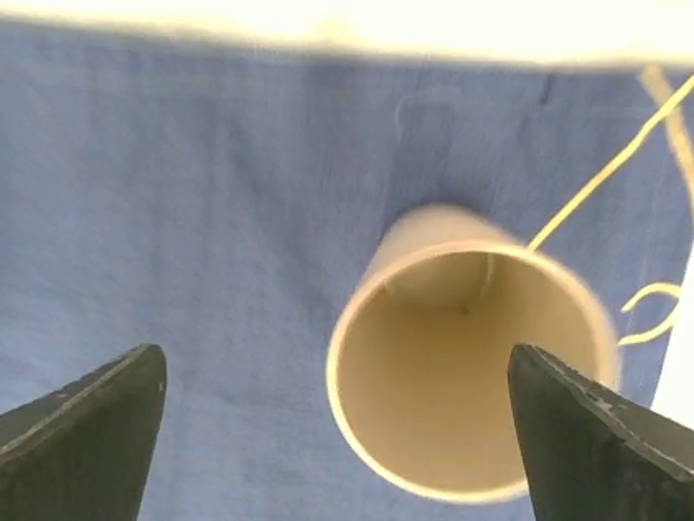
the surface at <683, 295> range from camera	12.5 in.
the surface at <625, 233> depth value	12.1 in.
range delta the surface at <455, 353> minus the surface at <436, 442>	2.5 in.
farther one between the surface at <322, 495> and the surface at <79, 142>	The surface at <322, 495>.
depth to the surface at <231, 259>	12.6 in.
range the surface at <79, 142> to the surface at <683, 295>	11.9 in.
3D dist the surface at <625, 233> to the surface at <231, 259>	7.5 in.
